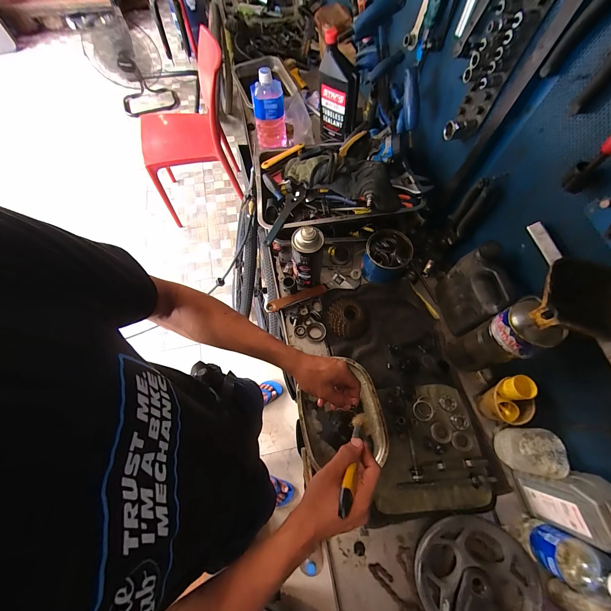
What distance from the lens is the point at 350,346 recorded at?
23.60 inches

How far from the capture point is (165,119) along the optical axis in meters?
1.555

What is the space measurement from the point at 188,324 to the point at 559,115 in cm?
61.7

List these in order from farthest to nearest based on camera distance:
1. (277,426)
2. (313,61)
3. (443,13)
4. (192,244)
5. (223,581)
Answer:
(192,244)
(277,426)
(313,61)
(443,13)
(223,581)

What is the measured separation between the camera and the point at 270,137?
770mm

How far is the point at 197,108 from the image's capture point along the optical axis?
218.3 centimetres

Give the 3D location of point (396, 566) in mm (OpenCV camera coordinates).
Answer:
(155, 443, 457)

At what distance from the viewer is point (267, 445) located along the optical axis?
1265 mm

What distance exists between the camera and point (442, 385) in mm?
567

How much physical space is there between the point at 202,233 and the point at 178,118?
64.3 centimetres

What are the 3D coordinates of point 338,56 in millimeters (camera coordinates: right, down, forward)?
(82, -625, 677)

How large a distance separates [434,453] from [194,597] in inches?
16.92

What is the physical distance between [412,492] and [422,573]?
10.8 centimetres

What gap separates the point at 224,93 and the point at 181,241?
136.0 cm

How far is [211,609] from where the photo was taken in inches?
11.75

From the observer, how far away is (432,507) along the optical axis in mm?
484

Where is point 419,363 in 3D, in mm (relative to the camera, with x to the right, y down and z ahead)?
(249, 127, 588)

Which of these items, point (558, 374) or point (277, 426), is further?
point (277, 426)

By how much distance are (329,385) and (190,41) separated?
110.06 inches

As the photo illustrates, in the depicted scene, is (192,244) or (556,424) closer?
(556,424)

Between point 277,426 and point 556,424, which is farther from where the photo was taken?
point 277,426

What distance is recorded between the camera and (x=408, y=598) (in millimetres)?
439

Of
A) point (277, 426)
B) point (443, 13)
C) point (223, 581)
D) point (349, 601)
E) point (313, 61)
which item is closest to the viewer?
point (223, 581)
